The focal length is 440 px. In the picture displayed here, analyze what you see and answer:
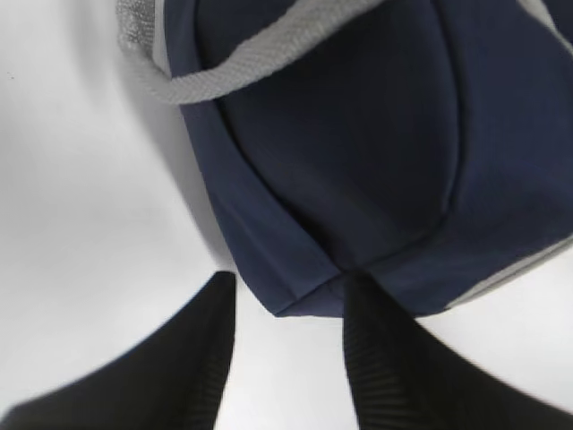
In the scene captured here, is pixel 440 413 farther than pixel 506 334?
No

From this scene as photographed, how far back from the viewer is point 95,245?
11.25 inches

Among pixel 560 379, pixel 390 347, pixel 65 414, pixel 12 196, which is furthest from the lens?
pixel 560 379

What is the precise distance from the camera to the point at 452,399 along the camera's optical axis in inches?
2.55

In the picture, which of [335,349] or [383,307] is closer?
[383,307]

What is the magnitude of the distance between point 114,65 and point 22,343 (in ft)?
0.61

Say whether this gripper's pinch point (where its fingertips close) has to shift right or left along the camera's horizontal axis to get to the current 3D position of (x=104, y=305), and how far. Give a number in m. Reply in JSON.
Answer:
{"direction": "left", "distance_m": 0.119}

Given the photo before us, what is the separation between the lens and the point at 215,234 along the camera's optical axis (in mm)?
304

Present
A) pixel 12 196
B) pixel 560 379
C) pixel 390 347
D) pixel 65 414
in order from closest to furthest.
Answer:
pixel 65 414 < pixel 390 347 < pixel 12 196 < pixel 560 379

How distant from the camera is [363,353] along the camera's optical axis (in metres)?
0.10

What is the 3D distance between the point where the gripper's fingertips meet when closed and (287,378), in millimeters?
218

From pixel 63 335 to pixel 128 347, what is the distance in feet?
0.13

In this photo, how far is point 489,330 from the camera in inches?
14.49

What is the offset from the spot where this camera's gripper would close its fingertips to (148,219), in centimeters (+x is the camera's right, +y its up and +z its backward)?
(-9.5, 1.8, -17.5)

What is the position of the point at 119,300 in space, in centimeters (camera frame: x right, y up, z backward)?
(-10.8, -6.5, -28.7)

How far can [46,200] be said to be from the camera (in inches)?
11.03

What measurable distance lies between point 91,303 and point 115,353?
35 mm

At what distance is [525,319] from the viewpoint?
380 millimetres

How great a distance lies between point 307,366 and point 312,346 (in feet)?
0.05

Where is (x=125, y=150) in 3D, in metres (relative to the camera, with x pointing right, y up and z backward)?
(-0.107, 0.033, -0.295)

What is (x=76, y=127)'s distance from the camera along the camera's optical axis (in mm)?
289

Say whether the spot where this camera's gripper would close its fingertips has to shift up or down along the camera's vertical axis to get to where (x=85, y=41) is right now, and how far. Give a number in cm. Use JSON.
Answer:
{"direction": "up", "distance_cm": 13.7}

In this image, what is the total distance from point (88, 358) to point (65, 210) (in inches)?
3.72

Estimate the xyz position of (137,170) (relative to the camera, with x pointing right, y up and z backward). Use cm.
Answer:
(-10.0, 2.0, -29.6)

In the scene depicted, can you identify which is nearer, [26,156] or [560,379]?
[26,156]

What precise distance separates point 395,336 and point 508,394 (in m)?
0.02

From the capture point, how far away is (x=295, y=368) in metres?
0.32
